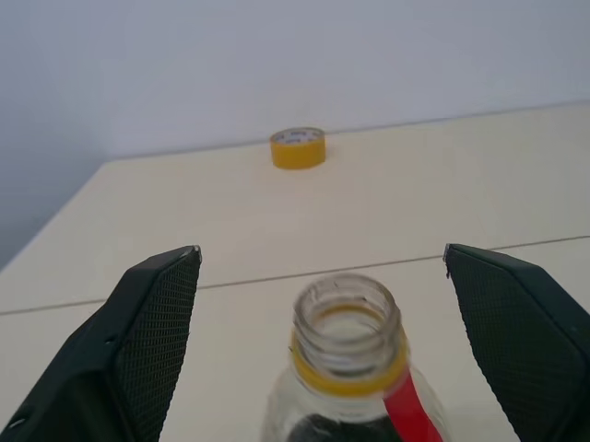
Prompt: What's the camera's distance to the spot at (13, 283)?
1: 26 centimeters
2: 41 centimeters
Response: 2

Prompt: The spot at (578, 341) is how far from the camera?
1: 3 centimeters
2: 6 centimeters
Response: 2

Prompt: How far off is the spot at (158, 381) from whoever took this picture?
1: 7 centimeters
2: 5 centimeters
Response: 1

